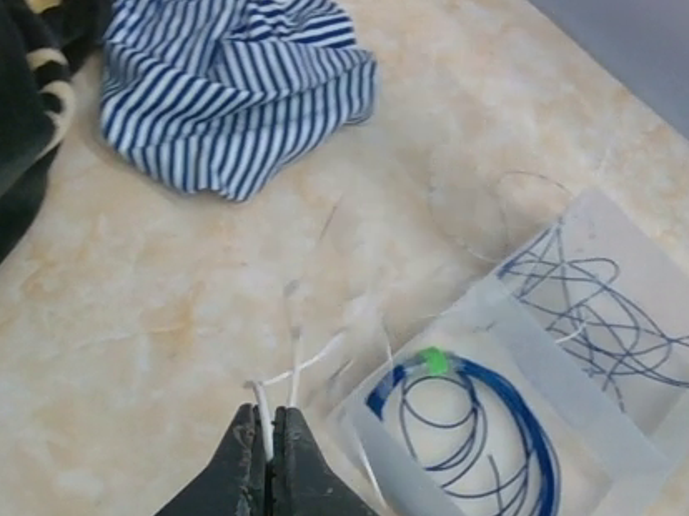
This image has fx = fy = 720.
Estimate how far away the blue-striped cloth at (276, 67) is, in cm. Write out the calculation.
Actual span ≈ 21.0 cm
Endpoints: (105, 67), (375, 67)
Span in the image = 375 − 105 = 270 px
Depth = focal length × actual span / span in the image = 720 × 21.0 / 270 = 56.0 cm
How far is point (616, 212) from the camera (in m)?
0.555
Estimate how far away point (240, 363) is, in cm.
46.6
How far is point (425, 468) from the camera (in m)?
0.464
